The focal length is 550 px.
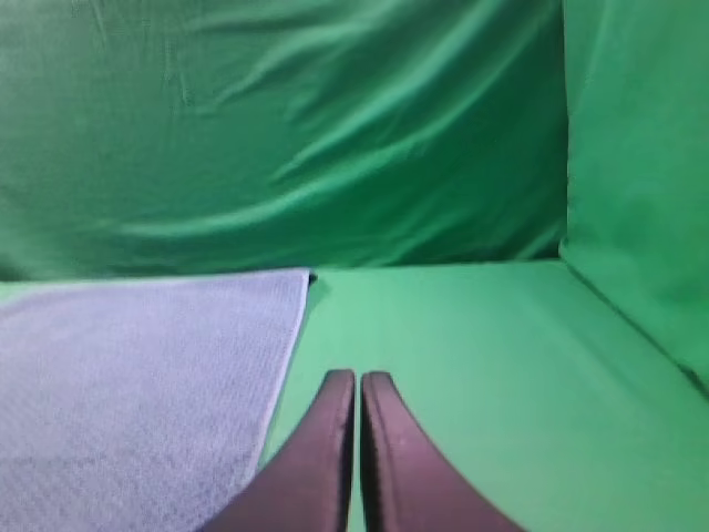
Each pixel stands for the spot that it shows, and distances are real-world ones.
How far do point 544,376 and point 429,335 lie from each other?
12.1 centimetres

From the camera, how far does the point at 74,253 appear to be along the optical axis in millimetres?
820

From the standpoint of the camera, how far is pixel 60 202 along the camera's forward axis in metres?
0.79

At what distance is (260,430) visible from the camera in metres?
0.43

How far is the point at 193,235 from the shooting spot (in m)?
0.79

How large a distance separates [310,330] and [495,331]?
19.1 centimetres

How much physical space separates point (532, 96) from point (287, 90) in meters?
0.31

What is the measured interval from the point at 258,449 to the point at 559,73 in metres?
0.54

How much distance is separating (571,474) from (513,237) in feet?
1.37

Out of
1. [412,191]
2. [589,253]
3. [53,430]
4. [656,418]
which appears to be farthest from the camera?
[412,191]

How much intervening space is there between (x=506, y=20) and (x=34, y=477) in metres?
0.65

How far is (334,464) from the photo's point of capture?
81 mm

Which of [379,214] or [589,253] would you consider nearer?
[589,253]

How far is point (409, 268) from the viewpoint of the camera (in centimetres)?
72.2

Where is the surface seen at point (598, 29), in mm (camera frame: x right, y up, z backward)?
(245, 223, -551)

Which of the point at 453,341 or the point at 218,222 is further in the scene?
the point at 218,222

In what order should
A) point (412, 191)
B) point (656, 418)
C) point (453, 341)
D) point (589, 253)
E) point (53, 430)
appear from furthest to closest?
point (412, 191)
point (589, 253)
point (453, 341)
point (53, 430)
point (656, 418)

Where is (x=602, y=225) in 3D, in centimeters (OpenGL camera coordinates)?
(27.4, 3.0, -60.7)

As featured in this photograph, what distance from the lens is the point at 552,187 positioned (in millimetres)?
711

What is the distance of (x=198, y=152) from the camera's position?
0.75m

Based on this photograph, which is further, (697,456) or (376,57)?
(376,57)

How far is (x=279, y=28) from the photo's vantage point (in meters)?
0.68

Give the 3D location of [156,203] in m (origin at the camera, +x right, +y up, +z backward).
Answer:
(-0.278, 0.071, -0.780)
